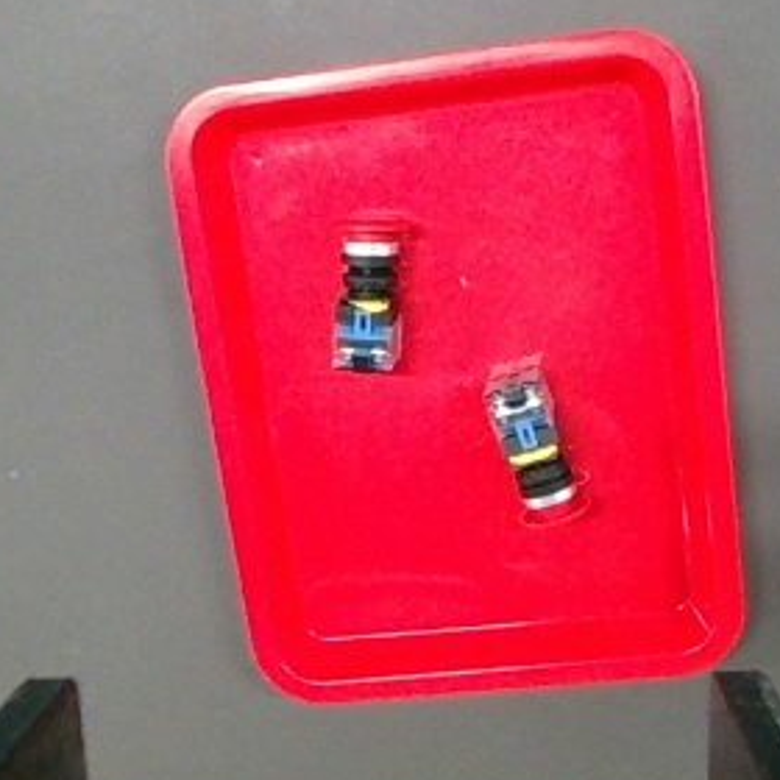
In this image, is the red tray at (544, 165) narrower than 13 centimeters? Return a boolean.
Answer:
false
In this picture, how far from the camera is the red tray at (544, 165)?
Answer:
55.3 centimeters
